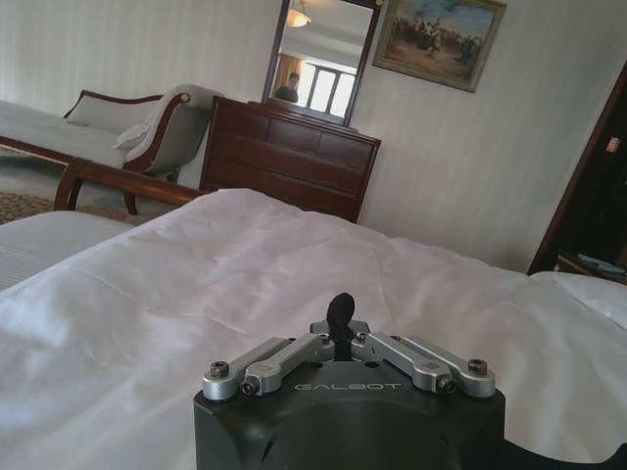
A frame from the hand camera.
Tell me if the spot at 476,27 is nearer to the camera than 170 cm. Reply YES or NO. NO
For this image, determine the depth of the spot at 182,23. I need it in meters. It's about 2.897 m away.
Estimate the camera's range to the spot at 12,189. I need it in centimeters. 239.8 cm or so.
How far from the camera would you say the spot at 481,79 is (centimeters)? It's roughly 288.3 cm from the lens.
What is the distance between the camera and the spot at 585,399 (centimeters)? That's 56.4 cm.
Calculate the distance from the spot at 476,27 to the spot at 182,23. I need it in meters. I get 2.178 m.
